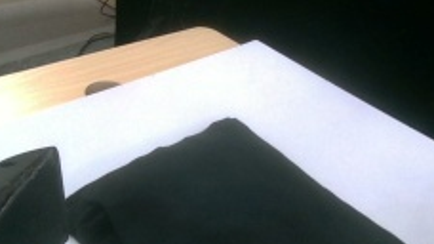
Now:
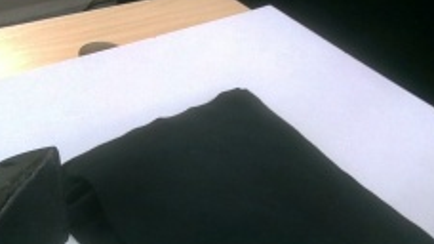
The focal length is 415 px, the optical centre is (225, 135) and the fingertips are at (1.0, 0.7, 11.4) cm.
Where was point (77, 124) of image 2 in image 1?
[86, 157]
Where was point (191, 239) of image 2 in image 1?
out of view
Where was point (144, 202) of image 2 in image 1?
[148, 220]
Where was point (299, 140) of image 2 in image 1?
[284, 161]
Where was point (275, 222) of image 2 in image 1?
[262, 233]
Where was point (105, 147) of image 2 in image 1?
[112, 175]
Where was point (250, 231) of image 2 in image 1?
[241, 242]
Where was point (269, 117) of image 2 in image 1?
[256, 142]
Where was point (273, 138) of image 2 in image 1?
[260, 160]
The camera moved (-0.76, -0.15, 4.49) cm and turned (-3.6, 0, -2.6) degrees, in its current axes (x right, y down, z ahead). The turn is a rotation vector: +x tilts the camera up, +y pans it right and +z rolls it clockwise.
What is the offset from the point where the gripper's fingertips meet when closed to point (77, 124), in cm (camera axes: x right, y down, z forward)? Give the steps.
Match in image 1: (86, 157)
Lens distortion: small
Without the rotation = (86, 157) rotated by (3.6, 0, 2.6) degrees = (86, 125)
Shift in x = 86 - 77 = 9 px, too small to triangulate
Estimated depth ≈ 31.4 cm
Right of the camera = (x - centre x) * depth / focal length = (77 - 225) * 31.4 / 415 = -11.2 cm
Down from the camera = (y - centre y) * depth / focal length = (124 - 135) * 31.4 / 415 = -0.8 cm
From the fingertips = (right, down, depth) - fingertips = (-11.2, -0.8, 31.4) - (1.0, 0.7, 11.4) = (-12.2, -1.5, 20.0) cm
Would closing now pinch that exact spot? no
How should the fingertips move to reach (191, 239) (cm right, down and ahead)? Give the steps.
Match in image 1: out of view, so can't triangulate
Estimated depth ≈ 24.8 cm
Right of the camera = (x - centre x) * depth / focal length = (191 - 225) * 24.8 / 415 = -2.0 cm
Down from the camera = (y - centre y) * depth / focal length = (239 - 135) * 24.8 / 415 = 6.2 cm
From the fingertips = (right, down, depth) - fingertips = (-2.0, 6.2, 24.8) - (1.0, 0.7, 11.4) = (-3.0, 5.5, 13.4) cm
Would closing now pinch that exact spot? no
